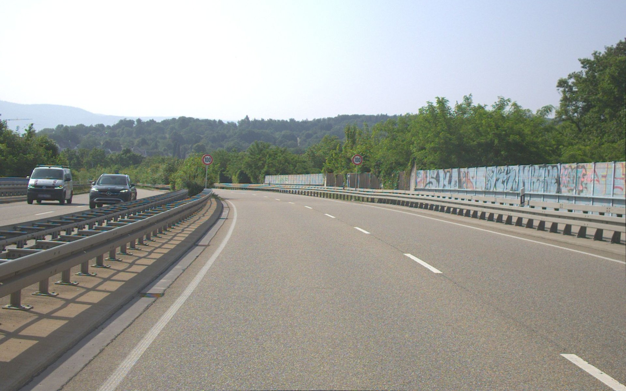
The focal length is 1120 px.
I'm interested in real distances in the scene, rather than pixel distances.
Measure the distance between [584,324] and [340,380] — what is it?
4241mm

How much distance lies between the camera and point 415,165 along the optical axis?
76074 mm

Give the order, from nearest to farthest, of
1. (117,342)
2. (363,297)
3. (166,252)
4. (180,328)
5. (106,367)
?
(106,367)
(117,342)
(180,328)
(363,297)
(166,252)

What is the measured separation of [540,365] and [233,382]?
260cm

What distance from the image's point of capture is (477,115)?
67047mm

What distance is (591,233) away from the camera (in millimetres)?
27467

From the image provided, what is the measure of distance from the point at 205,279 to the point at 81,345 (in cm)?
639

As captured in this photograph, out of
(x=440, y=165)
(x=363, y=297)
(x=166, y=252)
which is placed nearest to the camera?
(x=363, y=297)

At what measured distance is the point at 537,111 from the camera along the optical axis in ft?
239

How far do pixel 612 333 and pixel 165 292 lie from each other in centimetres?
586

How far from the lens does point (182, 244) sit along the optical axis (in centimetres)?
2288

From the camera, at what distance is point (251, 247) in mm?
23409

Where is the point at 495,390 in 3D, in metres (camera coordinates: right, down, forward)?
(1.33, 1.43, 8.06)

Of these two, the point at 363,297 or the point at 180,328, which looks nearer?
the point at 180,328

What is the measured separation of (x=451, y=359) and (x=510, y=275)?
820 cm

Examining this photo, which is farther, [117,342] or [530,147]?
[530,147]

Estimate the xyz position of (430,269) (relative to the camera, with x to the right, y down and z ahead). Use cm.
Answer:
(195, 127, 1820)

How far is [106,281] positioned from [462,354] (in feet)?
21.4

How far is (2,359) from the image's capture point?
8705 mm

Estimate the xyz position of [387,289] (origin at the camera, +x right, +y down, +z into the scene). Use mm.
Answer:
(1042, 1324, 15146)

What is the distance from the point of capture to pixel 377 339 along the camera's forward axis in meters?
10.5

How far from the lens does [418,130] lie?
254 ft

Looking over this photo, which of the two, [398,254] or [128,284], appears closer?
[128,284]
